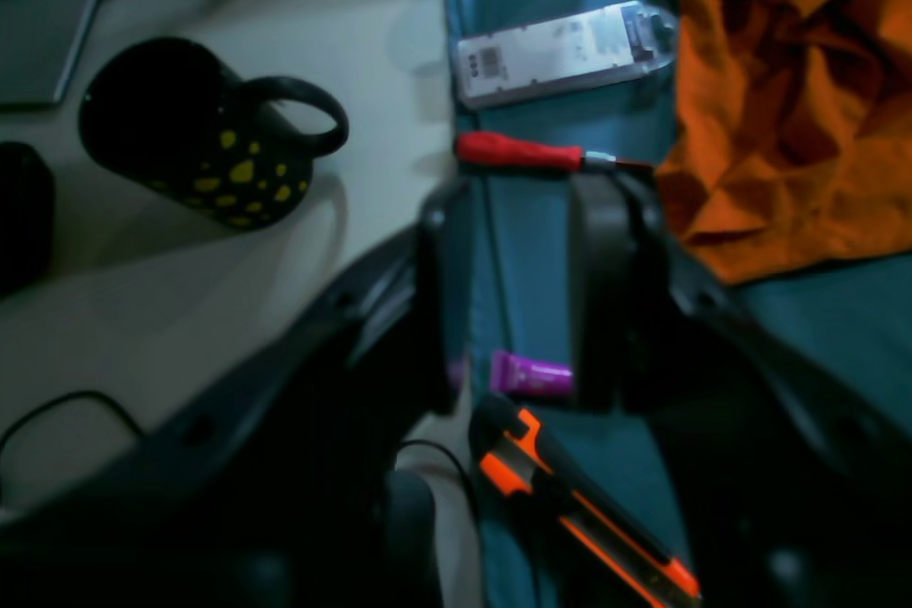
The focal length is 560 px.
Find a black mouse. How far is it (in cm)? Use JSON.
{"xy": [3, 201], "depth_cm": 36.6}
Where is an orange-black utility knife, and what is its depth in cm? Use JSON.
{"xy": [529, 468], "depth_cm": 28.9}
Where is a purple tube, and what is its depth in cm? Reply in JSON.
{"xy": [524, 376], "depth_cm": 30.6}
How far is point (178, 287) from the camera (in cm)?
36.1
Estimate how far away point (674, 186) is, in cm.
32.5
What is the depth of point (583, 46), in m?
0.353
